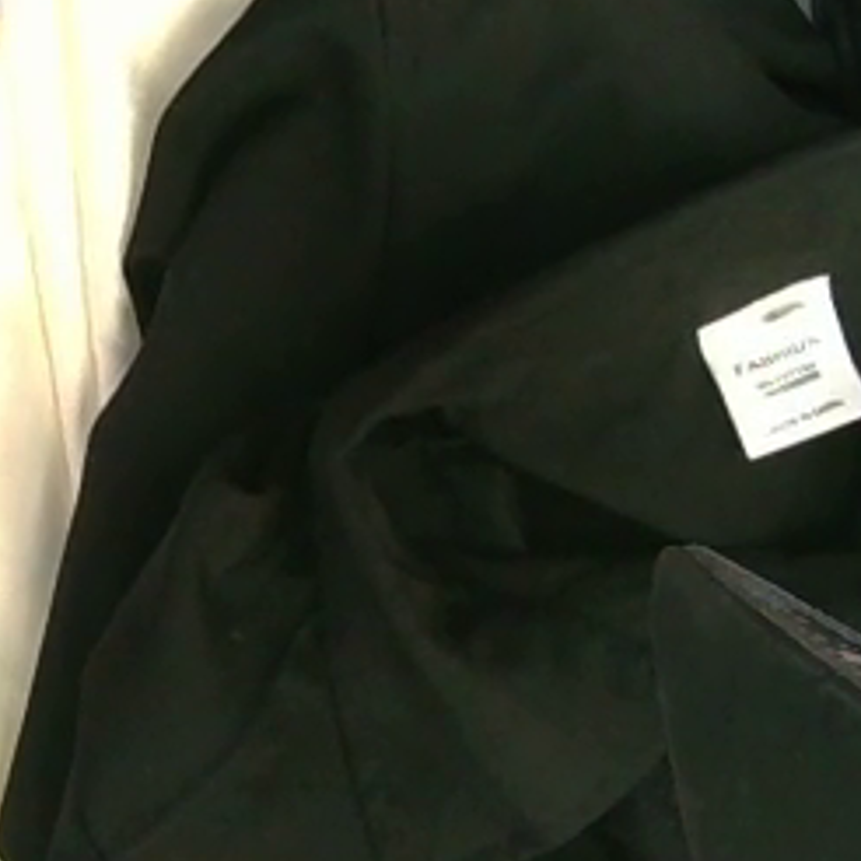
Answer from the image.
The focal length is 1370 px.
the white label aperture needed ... 30mm
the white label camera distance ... 292mm
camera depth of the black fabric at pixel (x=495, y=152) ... 296mm
